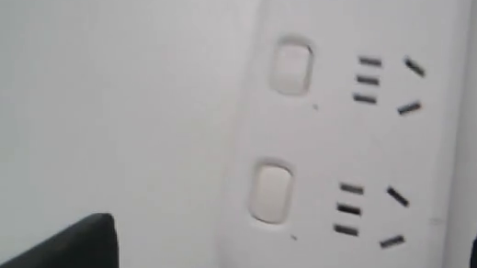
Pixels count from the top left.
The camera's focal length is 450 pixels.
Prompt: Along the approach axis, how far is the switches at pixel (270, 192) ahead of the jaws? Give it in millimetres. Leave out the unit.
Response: 32

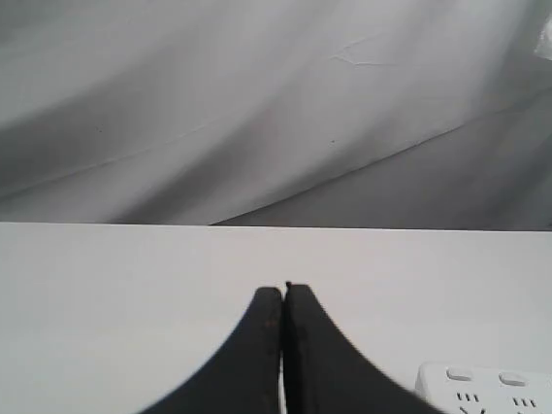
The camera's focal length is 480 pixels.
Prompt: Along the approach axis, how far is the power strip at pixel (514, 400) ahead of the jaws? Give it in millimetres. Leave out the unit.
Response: 186

